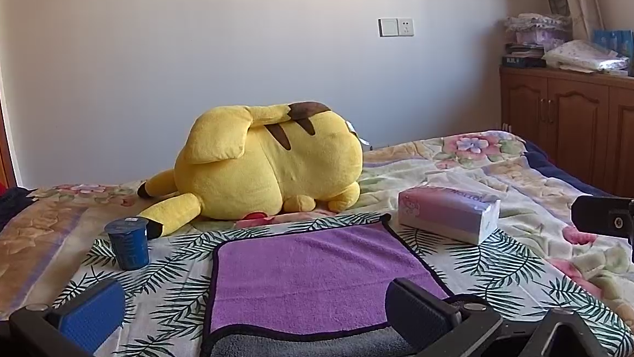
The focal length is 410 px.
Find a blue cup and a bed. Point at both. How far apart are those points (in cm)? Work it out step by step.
Blue cup: pixel (129, 244), depth ≈ 57.7 cm
Bed: pixel (527, 263), depth ≈ 47.1 cm
Offset across the image ≈ 56.7 cm
Depth offset = 57.7 - 47.1 = 10.6 cm
Distance = √(offset across the image² + depth offset²) = √(56.7² + 10.6²) = 57.7 cm
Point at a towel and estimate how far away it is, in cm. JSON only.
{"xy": [309, 290], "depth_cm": 48.7}
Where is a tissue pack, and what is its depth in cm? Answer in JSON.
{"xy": [451, 214], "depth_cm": 57.0}
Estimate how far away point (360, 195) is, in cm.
86.6
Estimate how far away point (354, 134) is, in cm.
82.0
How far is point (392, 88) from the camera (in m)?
1.79
